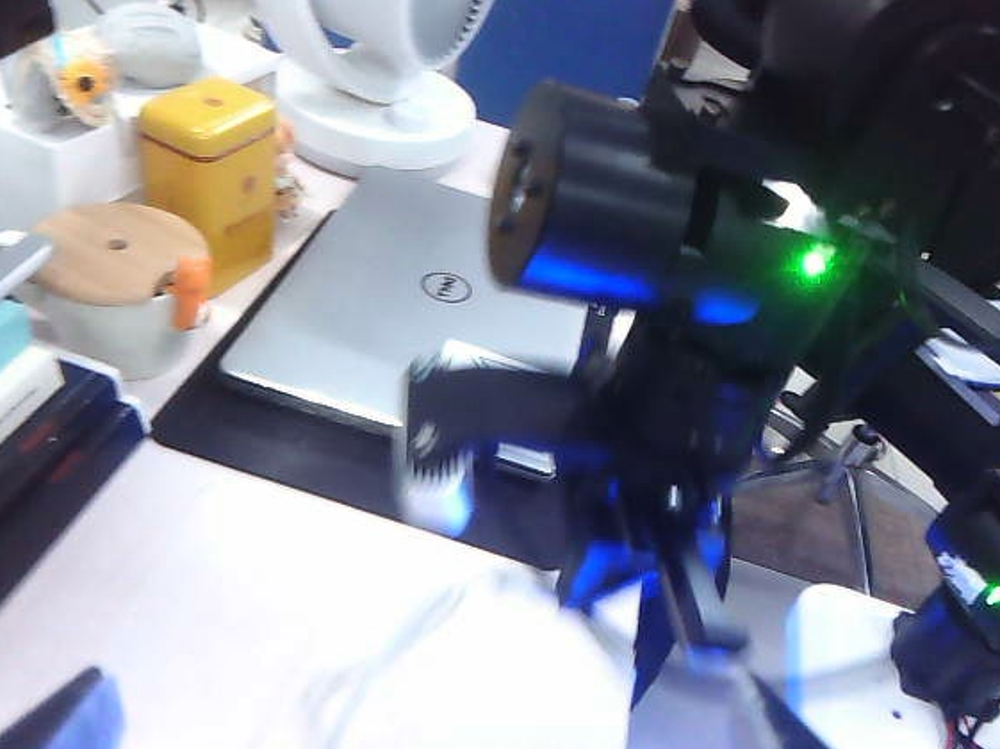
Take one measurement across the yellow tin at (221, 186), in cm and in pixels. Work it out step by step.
Physical span ≈ 8.8 cm
Edges: (145, 186), (273, 186)
Span in pixels = 273 - 145 = 128 px
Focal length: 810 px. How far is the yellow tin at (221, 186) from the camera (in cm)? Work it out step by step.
Distance = focal length * physical span / span in pixels = 810 * 8.8 / 128 = 55.7 cm
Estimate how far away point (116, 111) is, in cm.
53.0
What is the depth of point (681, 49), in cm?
287.5
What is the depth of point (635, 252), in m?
0.22
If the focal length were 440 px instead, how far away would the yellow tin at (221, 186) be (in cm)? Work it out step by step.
Distance = focal length * physical span / span in pixels = 440 * 8.8 / 128 = 30.3 cm
